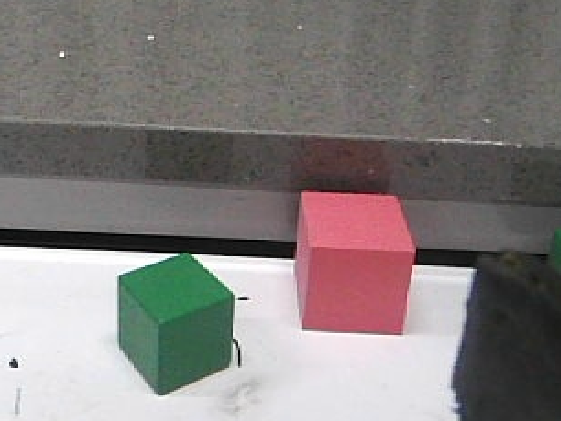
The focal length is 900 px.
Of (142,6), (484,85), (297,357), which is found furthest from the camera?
(142,6)

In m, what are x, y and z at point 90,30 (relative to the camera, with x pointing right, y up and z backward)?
(-0.148, 0.140, -0.683)

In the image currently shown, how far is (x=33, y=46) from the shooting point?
2.126 ft

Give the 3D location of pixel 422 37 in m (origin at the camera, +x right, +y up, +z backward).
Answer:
(0.112, 0.136, -0.715)

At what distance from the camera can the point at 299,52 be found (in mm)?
673

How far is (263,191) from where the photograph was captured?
58.6cm

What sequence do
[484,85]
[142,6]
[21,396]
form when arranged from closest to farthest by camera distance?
1. [21,396]
2. [484,85]
3. [142,6]

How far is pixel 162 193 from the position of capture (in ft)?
1.92

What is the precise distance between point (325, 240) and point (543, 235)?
0.17 m

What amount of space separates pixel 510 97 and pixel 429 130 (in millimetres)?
85

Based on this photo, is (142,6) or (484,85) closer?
(484,85)

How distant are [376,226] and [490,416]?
44.3 cm

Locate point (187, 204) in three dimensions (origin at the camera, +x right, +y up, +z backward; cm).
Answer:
(-6.0, 0.4, -59.0)

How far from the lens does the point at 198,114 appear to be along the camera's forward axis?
57.5 centimetres

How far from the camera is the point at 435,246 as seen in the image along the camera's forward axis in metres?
0.61

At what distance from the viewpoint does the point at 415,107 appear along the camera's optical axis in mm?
608

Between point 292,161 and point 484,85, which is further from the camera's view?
point 484,85

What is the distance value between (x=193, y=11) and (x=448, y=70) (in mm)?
214

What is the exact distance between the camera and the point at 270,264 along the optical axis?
0.60 meters

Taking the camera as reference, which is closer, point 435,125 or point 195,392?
point 195,392

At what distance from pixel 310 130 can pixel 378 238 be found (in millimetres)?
83

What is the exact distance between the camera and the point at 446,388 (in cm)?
52.6

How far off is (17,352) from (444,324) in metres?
0.25
